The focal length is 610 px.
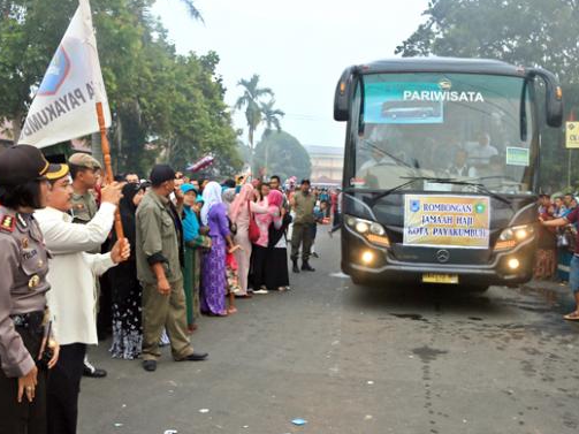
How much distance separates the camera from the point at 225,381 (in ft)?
17.4

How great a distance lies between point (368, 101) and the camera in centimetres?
811

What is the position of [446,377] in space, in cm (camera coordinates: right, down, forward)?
(140, 143, 551)

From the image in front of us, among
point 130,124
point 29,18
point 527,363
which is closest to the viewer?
point 527,363

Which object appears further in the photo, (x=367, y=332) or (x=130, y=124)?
(x=130, y=124)

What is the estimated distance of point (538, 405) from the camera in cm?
484

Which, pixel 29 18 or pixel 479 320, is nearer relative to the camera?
pixel 479 320

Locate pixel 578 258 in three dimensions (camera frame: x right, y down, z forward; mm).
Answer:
(3814, 547, 8133)

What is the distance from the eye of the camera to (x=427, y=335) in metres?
7.07

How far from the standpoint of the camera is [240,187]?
1029cm

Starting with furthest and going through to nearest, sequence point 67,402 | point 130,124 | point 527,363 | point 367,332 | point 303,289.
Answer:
1. point 130,124
2. point 303,289
3. point 367,332
4. point 527,363
5. point 67,402

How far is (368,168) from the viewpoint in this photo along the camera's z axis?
8079 millimetres

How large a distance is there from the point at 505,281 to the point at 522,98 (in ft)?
7.85

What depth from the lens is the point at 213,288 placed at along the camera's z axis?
807 cm

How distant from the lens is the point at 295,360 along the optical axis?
5973 mm

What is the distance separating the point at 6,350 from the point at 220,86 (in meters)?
38.7

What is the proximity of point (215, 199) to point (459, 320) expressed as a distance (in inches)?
140

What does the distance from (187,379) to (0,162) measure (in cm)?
322

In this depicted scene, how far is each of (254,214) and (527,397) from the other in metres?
5.67

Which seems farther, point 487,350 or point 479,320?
point 479,320

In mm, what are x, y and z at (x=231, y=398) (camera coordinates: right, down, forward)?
(-458, 1447, 4880)

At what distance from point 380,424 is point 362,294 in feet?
17.9

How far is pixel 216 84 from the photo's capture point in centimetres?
3887
